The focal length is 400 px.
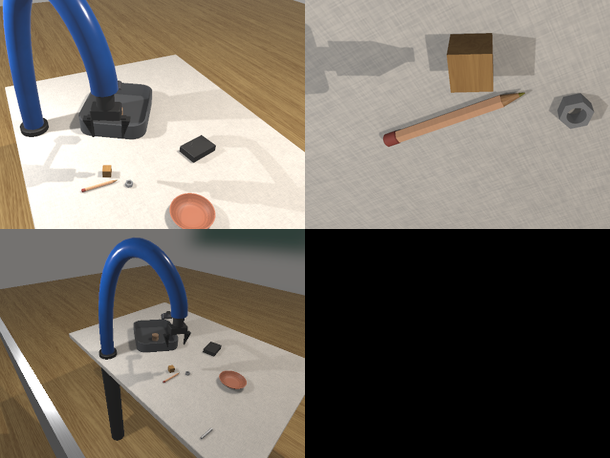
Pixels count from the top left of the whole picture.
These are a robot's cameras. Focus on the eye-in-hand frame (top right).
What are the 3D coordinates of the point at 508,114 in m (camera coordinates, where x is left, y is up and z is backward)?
(-0.034, 0.000, -0.264)

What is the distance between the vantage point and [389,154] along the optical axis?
0.29 m

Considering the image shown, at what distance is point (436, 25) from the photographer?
22.9 centimetres

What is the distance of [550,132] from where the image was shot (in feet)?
0.89

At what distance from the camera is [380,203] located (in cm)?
32.8

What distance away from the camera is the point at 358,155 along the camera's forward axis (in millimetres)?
296

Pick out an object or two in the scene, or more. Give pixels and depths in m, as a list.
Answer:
- pencil (450, 118): 0.259 m
- nut (578, 117): 0.256 m
- cube (470, 62): 0.214 m

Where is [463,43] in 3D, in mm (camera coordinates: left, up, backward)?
(-3, 39, -221)

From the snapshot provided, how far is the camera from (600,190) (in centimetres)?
30.3

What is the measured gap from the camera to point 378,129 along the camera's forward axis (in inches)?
10.99

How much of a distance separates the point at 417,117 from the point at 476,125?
0.04 meters

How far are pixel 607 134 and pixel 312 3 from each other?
202 millimetres

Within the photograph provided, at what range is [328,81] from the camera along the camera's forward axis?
0.26 m
